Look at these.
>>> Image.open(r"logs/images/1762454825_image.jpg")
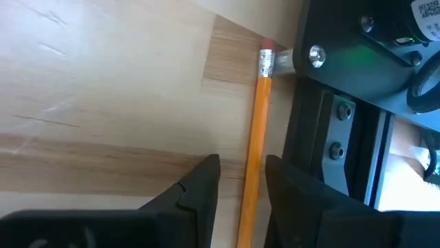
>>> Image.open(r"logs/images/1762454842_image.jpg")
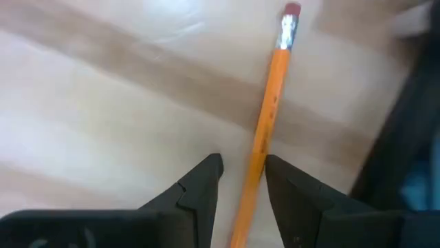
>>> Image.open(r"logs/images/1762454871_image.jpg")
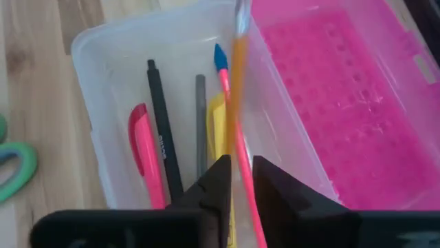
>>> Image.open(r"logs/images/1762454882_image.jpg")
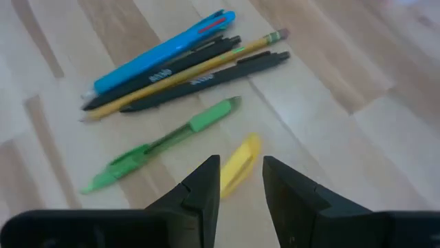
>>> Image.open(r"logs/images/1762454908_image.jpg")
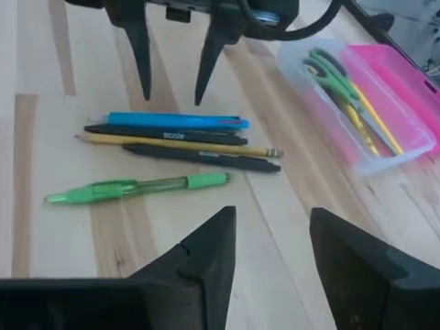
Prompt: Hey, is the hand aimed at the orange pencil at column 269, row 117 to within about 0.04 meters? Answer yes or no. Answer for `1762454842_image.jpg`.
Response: Yes

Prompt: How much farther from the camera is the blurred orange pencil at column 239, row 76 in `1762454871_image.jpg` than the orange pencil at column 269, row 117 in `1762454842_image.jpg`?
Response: 0.085 meters

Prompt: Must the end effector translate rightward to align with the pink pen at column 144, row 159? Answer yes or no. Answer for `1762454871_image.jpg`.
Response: No

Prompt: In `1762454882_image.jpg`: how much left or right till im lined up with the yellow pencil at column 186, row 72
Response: 0.039 meters to the left

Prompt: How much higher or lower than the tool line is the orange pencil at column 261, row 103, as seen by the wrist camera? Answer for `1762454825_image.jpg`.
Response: 0.027 meters up

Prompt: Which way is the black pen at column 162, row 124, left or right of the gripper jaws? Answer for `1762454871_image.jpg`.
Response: Left

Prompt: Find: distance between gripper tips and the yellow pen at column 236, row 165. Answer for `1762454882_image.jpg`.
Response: 0.052 meters

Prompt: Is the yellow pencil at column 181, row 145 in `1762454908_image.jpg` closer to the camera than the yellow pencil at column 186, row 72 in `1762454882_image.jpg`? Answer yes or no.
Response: No

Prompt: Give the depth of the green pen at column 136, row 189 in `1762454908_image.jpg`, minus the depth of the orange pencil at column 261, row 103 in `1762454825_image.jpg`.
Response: 0.113 meters

